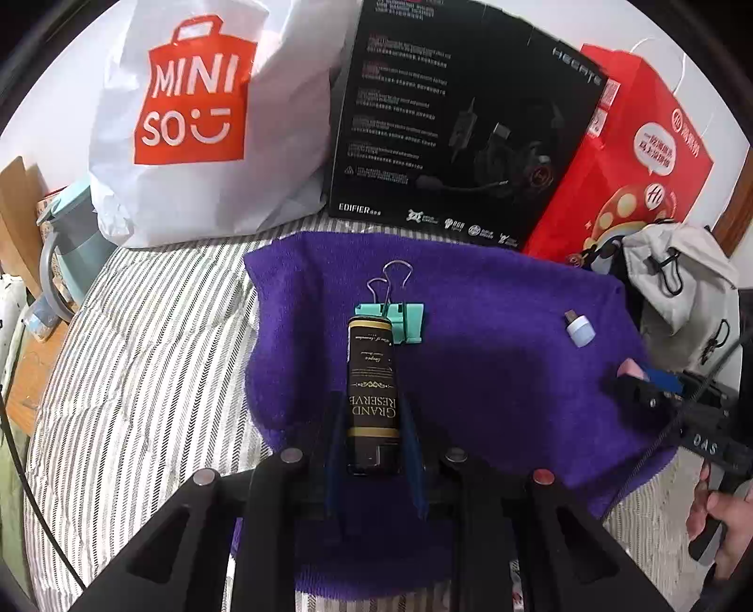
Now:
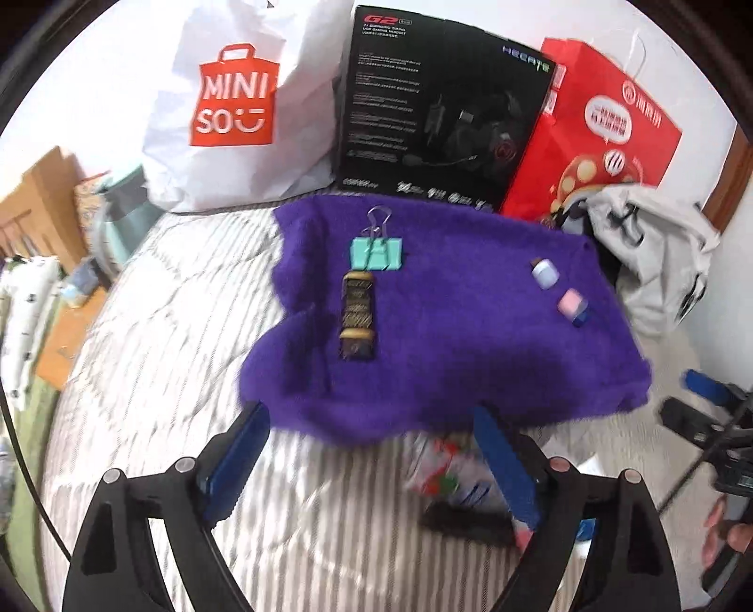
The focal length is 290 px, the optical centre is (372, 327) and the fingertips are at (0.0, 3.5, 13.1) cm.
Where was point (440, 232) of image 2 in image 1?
[465, 281]
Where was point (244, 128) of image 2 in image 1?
[202, 137]
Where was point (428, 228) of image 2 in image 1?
[451, 275]
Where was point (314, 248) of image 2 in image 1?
[305, 319]
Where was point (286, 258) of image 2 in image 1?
[268, 338]
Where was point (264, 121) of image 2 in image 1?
[231, 126]
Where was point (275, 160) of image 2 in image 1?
[248, 180]
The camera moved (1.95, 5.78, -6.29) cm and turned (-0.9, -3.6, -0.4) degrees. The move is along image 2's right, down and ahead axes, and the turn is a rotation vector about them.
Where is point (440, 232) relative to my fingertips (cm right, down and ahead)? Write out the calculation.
Match in image 1: (465, 281)
Lens distortion: small
Without the rotation = (465, 281) rotated by (0.9, 3.6, 0.4) degrees = (486, 276)
Shift in x = 486 - 440 = 46 px
Pixels from centre = 486 - 372 = 114 px
Depth = (focal length * move right - pixels from centre * move ahead) / shift = (290 * 1.95 - 114 * (-6.29)) / 46 = (565.5 - (-717.06)) / 46 = 1282.56 / 46 = 27.9 cm
Right of the camera: about 7.0 cm
Down from the camera: about -9.7 cm
Offset = (right, down, depth) - fingertips = (7.0, -9.7, 27.9) - (0.0, 3.5, 13.1) = (7.0, -13.2, 14.8) cm
Between the fingers? no
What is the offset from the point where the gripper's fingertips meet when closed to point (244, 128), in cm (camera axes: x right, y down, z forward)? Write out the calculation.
Match in image 1: (202, 137)
Lens distortion: large, but it mostly cancels out here
Without the rotation = (202, 137) rotated by (0.9, 3.6, 0.4) degrees = (225, 136)
Shift in x = 225 - 244 = -19 px
Pixels from centre = 225 - 372 = -147 px
Depth = (focal length * move right - pixels from centre * move ahead) / shift = (290 * 1.95 - (-147) * (-6.29)) / (-19) = (565.5 - 924.63) / (-19) = -359.13 / (-19) = 18.9 cm
Right of the camera: about -11.1 cm
Down from the camera: about -17.3 cm
Offset = (right, down, depth) - fingertips = (-11.1, -17.3, 18.9) - (0.0, 3.5, 13.1) = (-11.1, -20.8, 5.8) cm
Between the fingers? no
